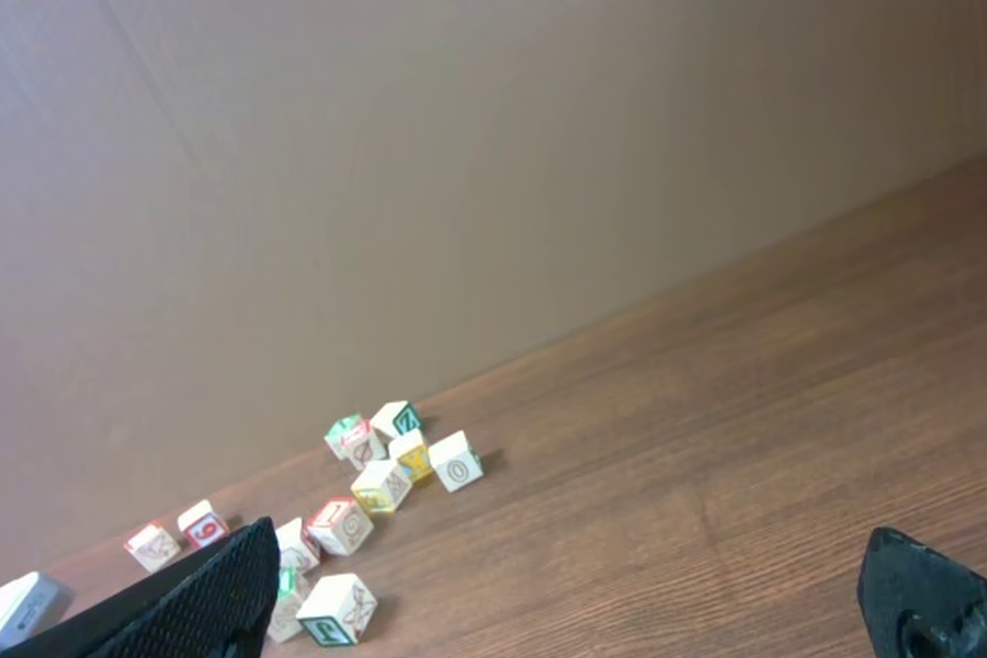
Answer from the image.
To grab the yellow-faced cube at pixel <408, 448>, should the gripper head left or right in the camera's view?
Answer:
left
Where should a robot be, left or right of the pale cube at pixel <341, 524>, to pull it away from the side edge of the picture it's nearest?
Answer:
right
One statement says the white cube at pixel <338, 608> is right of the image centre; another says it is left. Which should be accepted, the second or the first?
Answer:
the second
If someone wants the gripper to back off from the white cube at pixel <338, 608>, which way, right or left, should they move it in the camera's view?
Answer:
right
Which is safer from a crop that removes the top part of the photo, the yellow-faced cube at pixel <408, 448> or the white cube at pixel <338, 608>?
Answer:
the white cube
